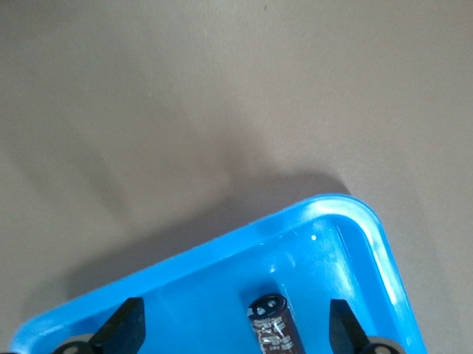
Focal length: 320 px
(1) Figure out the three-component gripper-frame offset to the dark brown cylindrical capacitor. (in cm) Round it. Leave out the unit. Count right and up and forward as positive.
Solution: (+2, -3, +4)
